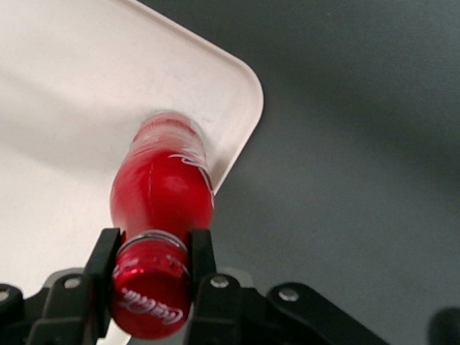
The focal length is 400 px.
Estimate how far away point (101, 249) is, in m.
0.132
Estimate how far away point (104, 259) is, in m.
0.127
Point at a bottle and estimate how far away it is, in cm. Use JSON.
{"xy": [162, 196], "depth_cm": 15.9}
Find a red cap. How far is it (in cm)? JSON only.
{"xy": [151, 300], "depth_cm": 11.6}
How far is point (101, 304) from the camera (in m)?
0.120
